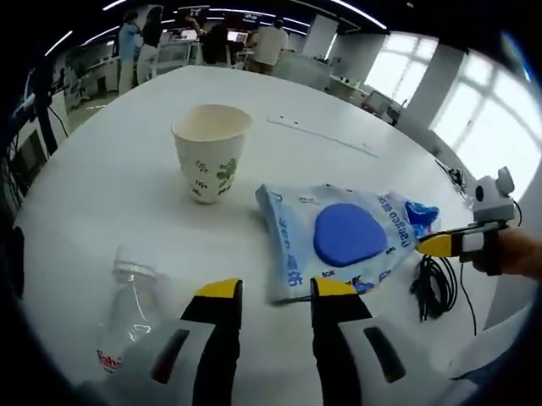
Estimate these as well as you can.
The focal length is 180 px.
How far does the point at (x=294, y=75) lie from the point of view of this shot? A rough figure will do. Its depth is about 51 inches.
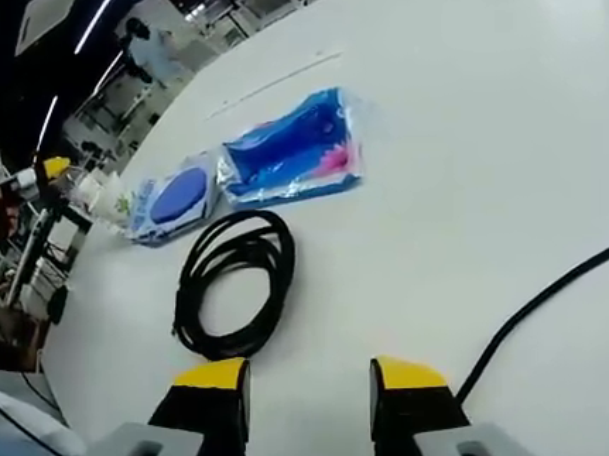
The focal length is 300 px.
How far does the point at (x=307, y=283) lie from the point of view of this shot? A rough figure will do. Its depth is about 7 inches.
